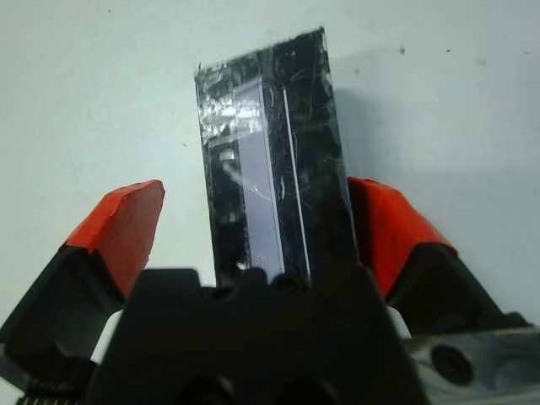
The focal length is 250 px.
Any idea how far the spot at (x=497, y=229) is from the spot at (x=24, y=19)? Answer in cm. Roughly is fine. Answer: 32 cm
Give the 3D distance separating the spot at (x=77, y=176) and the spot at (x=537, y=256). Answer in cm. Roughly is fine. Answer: 22 cm
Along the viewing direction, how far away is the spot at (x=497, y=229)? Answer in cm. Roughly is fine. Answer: 9 cm
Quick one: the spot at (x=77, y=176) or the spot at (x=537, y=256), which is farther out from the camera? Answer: the spot at (x=77, y=176)
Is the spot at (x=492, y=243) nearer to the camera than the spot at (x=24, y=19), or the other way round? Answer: the spot at (x=492, y=243)
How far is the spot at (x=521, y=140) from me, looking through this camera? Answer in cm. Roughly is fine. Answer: 8 cm
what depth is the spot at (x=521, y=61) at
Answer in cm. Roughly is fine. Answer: 9 cm
